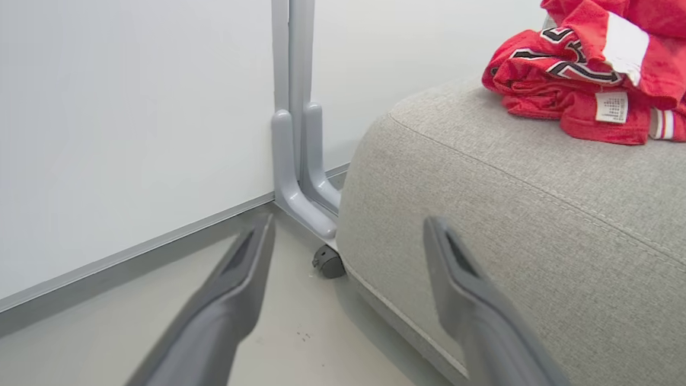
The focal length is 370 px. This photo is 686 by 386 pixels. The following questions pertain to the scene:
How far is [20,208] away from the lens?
0.43 meters

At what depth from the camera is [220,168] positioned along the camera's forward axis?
60.5cm

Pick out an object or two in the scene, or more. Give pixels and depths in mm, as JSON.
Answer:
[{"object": "small white label", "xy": [611, 106], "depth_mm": 329}, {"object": "folded dark lettering", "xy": [566, 68], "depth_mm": 325}]

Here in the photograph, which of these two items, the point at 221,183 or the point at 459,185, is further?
the point at 221,183

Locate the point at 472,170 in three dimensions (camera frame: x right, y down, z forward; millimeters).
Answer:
(120, -21, 348)

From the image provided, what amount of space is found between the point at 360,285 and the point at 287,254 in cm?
20.9

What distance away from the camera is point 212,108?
54.9 cm

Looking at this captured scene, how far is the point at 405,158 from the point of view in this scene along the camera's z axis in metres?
0.40

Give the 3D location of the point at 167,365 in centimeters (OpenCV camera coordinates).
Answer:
(-3.0, 2.9, 6.0)

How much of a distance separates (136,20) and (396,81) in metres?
0.52

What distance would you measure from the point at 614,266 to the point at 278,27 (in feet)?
1.70

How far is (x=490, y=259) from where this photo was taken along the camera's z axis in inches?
12.95

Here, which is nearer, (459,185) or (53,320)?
(459,185)

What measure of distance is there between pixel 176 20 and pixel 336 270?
0.43 meters

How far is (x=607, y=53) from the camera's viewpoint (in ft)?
0.99

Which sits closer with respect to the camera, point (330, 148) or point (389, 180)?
point (389, 180)

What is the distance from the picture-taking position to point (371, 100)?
0.78 metres

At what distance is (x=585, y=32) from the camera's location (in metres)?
0.32
